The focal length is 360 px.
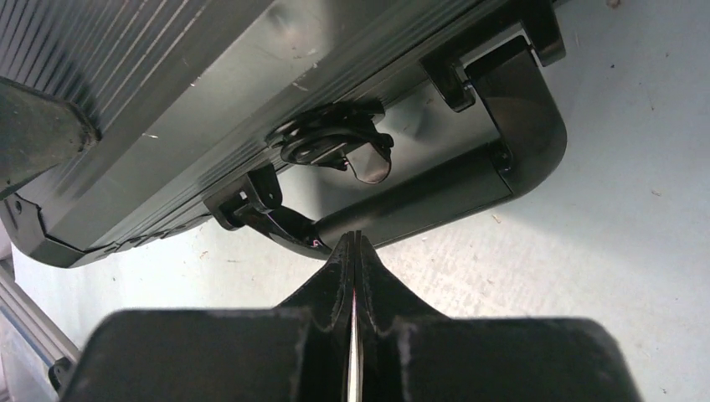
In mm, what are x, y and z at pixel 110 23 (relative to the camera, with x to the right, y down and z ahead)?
(-71, -51, 102)

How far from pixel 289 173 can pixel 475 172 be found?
11.0cm

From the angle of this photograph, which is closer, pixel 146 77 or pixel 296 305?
pixel 296 305

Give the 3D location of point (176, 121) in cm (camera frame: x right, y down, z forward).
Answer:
(-5.0, -2.2, 9.9)

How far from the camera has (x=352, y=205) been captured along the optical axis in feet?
0.548

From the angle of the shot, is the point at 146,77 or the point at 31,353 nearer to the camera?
the point at 146,77

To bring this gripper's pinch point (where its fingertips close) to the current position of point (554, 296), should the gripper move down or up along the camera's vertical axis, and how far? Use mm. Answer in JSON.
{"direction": "down", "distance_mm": 23}

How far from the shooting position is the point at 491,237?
15.9 centimetres

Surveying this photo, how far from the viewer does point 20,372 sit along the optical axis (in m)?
0.557

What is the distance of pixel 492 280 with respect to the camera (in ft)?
0.534

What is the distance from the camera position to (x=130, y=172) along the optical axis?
118mm

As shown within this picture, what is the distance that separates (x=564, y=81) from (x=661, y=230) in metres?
0.064

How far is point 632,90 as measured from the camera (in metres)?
0.123

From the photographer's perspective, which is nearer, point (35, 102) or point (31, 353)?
point (35, 102)

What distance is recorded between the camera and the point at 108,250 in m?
0.182

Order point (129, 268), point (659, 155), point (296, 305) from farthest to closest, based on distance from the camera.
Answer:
point (129, 268), point (659, 155), point (296, 305)

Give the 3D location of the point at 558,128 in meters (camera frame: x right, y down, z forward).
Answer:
(0.065, -0.024, 0.116)

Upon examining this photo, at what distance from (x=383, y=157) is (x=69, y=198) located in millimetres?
122

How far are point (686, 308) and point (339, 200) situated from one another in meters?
0.149

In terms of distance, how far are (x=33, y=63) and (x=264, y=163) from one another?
0.292 ft

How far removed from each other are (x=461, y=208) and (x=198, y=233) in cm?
19.8

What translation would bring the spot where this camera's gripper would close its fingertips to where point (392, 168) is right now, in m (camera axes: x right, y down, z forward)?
(0.017, -0.032, 0.015)

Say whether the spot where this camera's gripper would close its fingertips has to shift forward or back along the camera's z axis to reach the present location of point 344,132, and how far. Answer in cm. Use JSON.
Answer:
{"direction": "back", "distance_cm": 2.4}

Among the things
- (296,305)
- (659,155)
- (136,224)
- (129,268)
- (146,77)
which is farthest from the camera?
(129,268)

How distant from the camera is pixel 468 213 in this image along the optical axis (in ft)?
0.480

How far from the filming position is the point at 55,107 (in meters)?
0.112

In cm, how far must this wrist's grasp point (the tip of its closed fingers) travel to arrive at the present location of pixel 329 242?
2.8
